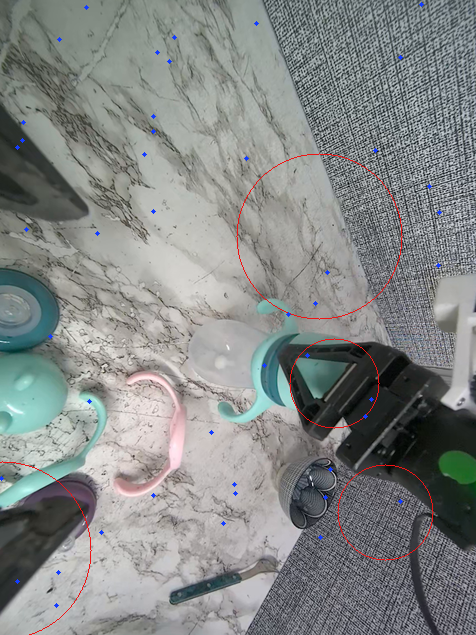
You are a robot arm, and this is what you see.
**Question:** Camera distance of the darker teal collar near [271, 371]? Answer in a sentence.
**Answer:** It's 23.0 centimeters away.

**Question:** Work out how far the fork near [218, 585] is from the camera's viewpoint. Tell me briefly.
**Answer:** Estimated at 35.3 centimeters.

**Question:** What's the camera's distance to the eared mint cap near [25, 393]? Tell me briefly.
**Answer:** Looks like 19.2 centimeters.

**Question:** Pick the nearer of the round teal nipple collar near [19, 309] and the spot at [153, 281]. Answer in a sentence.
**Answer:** The round teal nipple collar near [19, 309] is closer to the camera.

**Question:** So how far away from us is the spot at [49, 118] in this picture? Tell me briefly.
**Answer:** Roughly 24.6 centimeters from the viewpoint.

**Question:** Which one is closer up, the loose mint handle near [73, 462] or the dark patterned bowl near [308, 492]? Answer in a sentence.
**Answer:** The loose mint handle is nearer.

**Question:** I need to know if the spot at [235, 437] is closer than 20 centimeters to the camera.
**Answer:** nope

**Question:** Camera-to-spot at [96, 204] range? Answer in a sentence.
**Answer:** It's about 26.7 centimeters away.

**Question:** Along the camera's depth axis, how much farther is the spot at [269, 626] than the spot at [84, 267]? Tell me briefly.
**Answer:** 18.6 centimeters.

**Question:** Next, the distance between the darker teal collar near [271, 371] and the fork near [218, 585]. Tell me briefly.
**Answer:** Estimated: 36.8 centimeters.

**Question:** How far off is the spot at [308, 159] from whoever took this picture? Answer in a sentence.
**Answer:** The spot at [308, 159] sits about 43.6 centimeters away.

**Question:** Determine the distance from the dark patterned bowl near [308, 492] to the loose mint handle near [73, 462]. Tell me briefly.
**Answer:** Straight line: 37.3 centimeters.

